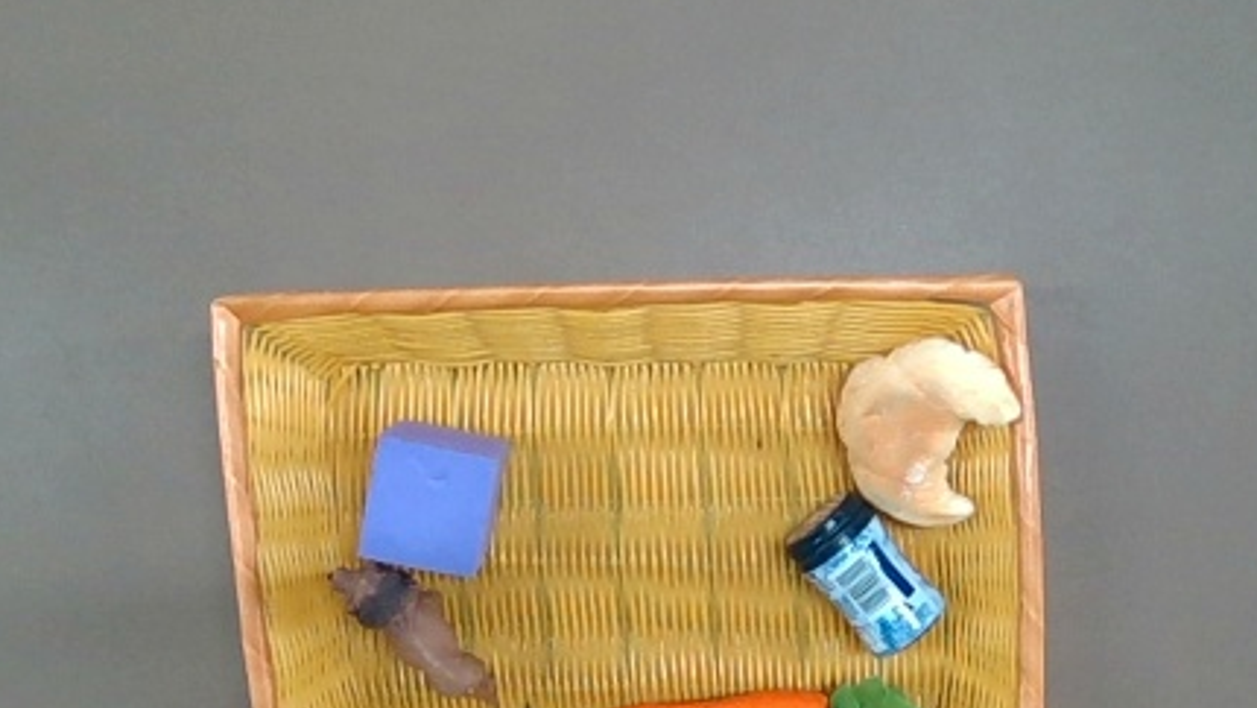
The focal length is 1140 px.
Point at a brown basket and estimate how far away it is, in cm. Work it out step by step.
Location: (665, 411)
Endpoints: (237, 581), (1038, 561)
Size in pixels = √((1038 - 237)² + (581 - 561)²) = 801 px
Actual size ≈ 39.6 cm
Depth = focal length · actual size / size in pixels = 1140 · 39.6 / 801 = 56.4 cm
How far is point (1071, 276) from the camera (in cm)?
60.3
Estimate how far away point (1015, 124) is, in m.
0.59
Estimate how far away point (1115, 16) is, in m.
0.59
